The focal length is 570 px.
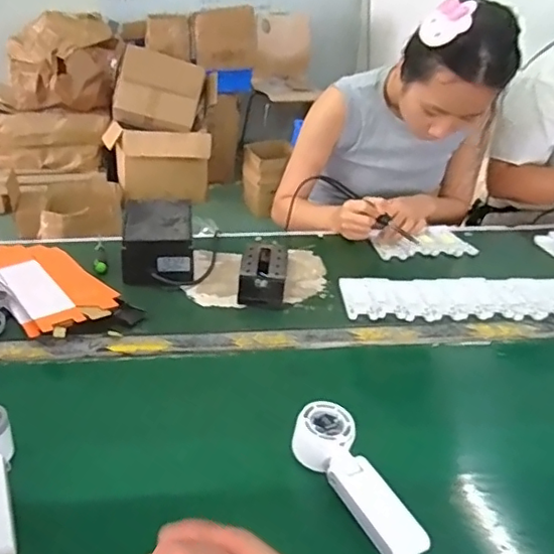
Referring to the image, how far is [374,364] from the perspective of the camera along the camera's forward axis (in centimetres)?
124.9

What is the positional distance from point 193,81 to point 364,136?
167.6 centimetres

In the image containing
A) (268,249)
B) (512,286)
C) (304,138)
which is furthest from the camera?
(304,138)

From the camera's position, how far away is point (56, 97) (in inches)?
104.21

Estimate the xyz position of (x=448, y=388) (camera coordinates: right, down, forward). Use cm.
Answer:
(60.1, 40.8, 219.1)

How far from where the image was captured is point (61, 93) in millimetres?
2636

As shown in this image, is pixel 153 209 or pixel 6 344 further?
pixel 153 209

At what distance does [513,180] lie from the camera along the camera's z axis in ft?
4.368

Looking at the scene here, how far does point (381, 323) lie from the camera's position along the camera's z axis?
0.847 m

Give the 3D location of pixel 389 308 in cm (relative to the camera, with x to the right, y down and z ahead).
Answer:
(15.5, 4.7, 86.6)

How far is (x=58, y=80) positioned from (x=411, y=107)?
6.908ft

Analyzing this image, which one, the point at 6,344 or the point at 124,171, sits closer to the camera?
the point at 6,344

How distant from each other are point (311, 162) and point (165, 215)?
1.243 feet

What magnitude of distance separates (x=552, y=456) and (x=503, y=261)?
1183 millimetres

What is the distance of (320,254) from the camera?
1.037 meters

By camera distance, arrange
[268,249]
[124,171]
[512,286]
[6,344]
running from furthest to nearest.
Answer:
[124,171] > [512,286] > [268,249] > [6,344]

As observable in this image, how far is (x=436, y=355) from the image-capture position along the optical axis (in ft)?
7.261

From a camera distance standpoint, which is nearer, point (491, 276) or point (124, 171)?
point (491, 276)

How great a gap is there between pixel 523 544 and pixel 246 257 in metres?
1.600

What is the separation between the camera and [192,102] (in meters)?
2.656

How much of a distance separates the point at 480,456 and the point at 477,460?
0.69 inches

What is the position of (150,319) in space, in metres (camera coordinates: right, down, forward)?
(-0.186, 0.062, 0.807)

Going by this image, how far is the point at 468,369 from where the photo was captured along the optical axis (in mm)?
2162
